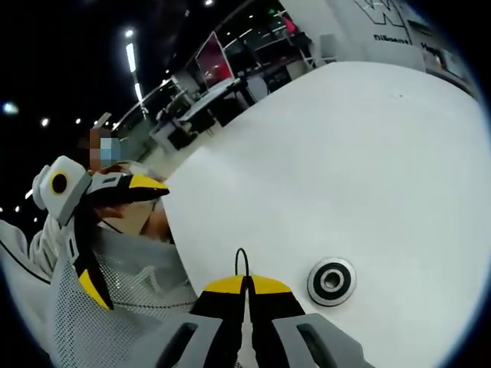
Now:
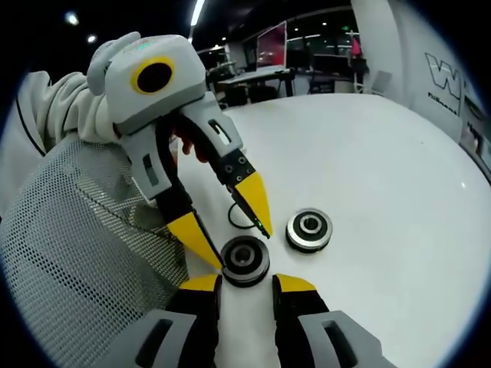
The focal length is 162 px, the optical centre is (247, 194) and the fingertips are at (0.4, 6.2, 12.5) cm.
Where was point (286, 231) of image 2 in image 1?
[308, 294]
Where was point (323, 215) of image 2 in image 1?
[343, 263]
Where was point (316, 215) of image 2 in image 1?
[336, 267]
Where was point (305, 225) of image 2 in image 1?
[326, 283]
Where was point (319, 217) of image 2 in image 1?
[340, 269]
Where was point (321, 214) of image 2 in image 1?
[340, 263]
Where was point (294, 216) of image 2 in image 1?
[313, 275]
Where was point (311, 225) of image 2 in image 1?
[332, 281]
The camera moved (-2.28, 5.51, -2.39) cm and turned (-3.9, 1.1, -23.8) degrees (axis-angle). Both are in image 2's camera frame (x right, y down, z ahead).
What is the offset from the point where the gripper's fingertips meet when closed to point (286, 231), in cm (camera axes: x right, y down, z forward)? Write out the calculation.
In image 1: (308, 294)
Lens distortion: too large to triangulate
Depth ≈ 14.2 cm
Right of the camera ≈ 3.5 cm
Down from the camera ≈ 3.4 cm
From the fingertips = (right, down, depth) - fingertips = (3.5, 3.4, 14.2) - (0.4, 6.2, 12.5) = (3.1, -2.8, 1.7) cm
Between the fingers? no
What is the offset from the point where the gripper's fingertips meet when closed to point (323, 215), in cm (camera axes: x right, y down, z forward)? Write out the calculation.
In image 1: (343, 263)
Lens distortion: too large to triangulate
Depth ≈ 13.6 cm
Right of the camera ≈ 6.9 cm
Down from the camera ≈ 1.9 cm
From the fingertips = (right, down, depth) - fingertips = (6.9, 1.9, 13.6) - (0.4, 6.2, 12.5) = (6.5, -4.3, 1.1) cm
Between the fingers? no
